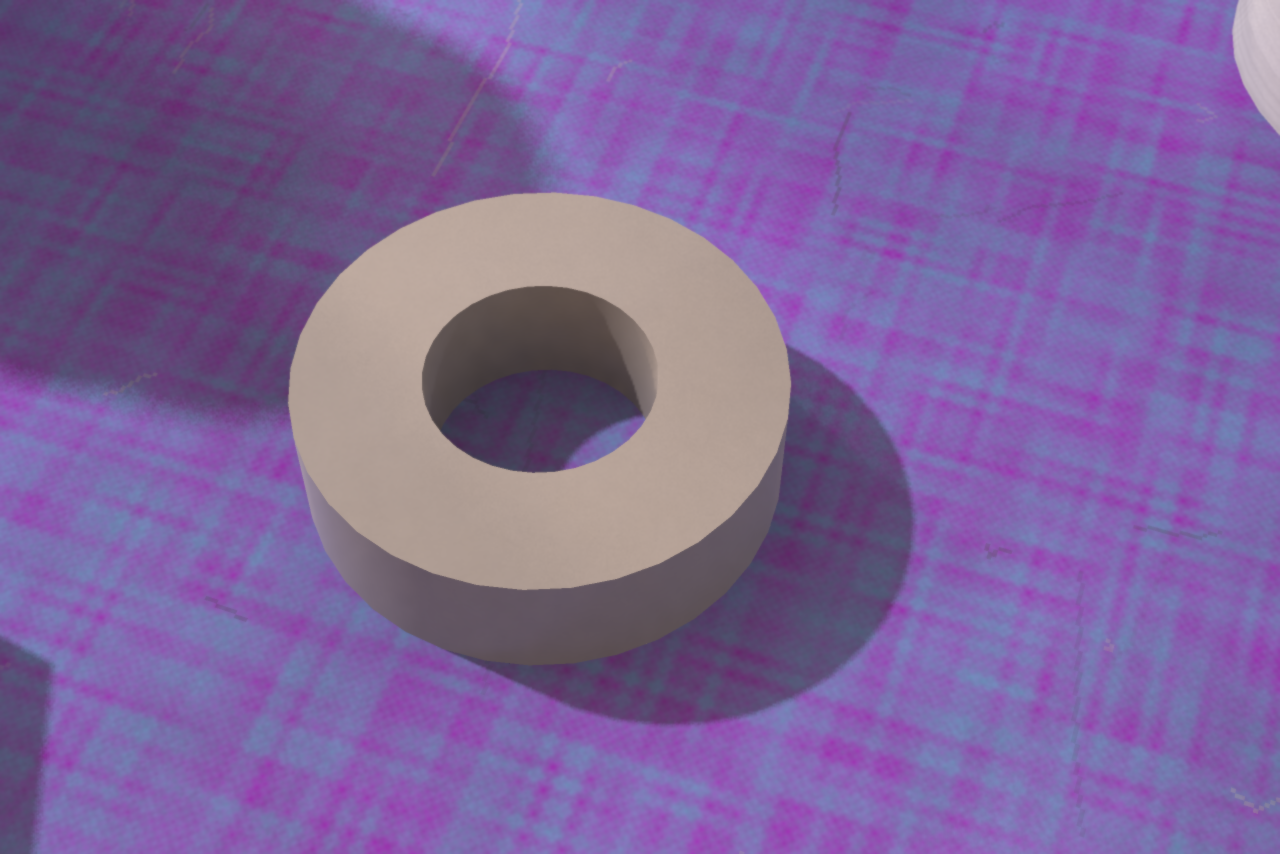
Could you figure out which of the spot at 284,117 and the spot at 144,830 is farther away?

The spot at 284,117

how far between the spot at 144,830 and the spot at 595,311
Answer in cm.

Around 9.2 cm

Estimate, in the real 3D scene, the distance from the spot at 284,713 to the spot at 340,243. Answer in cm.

Around 8.2 cm

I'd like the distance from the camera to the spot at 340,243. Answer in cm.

Around 29.9 cm

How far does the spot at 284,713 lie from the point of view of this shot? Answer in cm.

Around 25.0 cm

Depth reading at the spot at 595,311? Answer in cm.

Around 27.1 cm

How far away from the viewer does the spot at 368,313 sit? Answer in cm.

Around 26.6 cm

